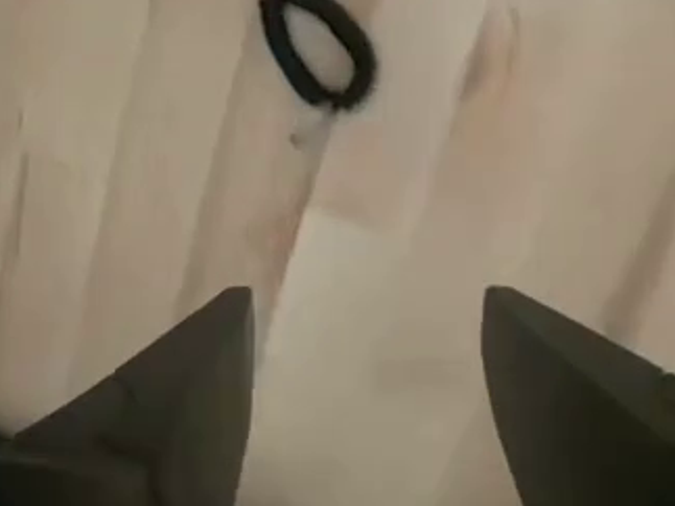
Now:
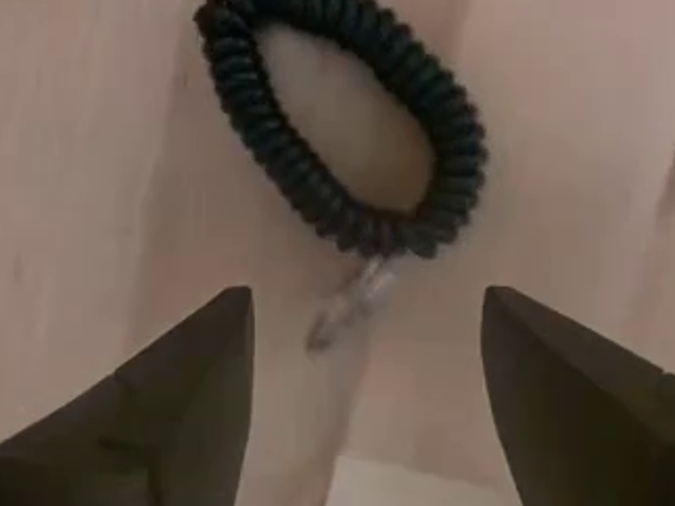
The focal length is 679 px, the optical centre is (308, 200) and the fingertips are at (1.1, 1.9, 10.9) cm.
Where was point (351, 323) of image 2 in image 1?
[313, 137]
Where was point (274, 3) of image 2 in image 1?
out of view
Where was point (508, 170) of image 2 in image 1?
[389, 78]
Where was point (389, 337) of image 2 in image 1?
[333, 150]
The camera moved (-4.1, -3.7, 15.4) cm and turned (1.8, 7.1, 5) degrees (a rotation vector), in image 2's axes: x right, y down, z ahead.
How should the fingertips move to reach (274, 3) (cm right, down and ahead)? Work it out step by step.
In image 1: out of view, so can't triangulate
Depth by eye: about 11.9 cm
Right of the camera = (x - centre x) * depth / focal length = (274 - 308) * 11.9 / 679 = -0.6 cm
Down from the camera = (y - centre y) * depth / focal length = (3 - 200) * 11.9 / 679 = -3.5 cm
Offset = (right, down, depth) - fingertips = (-0.6, -3.5, 11.9) - (1.1, 1.9, 10.9) = (-1.7, -5.4, 1.0) cm
Between the fingers? no
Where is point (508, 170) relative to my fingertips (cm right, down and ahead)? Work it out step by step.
In image 1: (389, 78)
Lens distortion: small
Without the rotation = (389, 78) rotated by (-1.8, -7.1, -5) degrees = (295, 98)
Disparity in x = 295 - 508 = -213 px
Pixels from centre = 295 - 308 = -13 px
Depth = (focal length * move right - pixels from centre * move ahead) / disparity = (679 * (-4.1) - (-13) * 15.4) / (-213) = (-2783.9 - (-200.2)) / (-213) = -2583.7 / (-213) = 12.1 cm
Right of the camera = (x - centre x) * depth / focal length = (508 - 308) * 12.1 / 679 = 3.6 cm
Down from the camera = (y - centre y) * depth / focal length = (170 - 200) * 12.1 / 679 = -0.5 cm
Offset = (right, down, depth) - fingertips = (3.6, -0.5, 12.1) - (1.1, 1.9, 10.9) = (2.5, -2.4, 1.2) cm
Between the fingers? no
